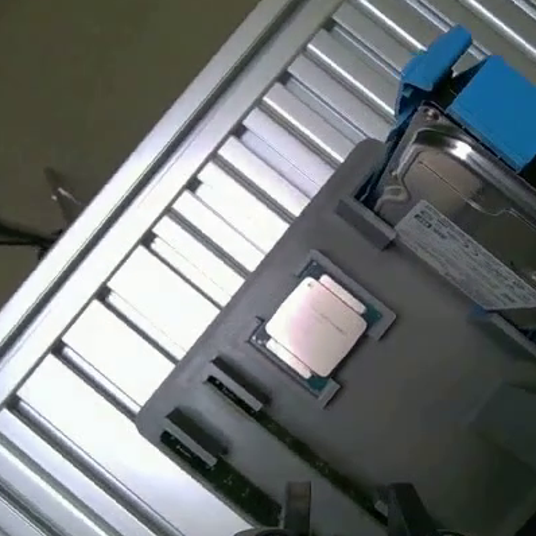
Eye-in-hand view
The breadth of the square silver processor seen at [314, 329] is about 4.3 centimeters.
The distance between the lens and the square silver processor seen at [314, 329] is 27.5 centimeters.
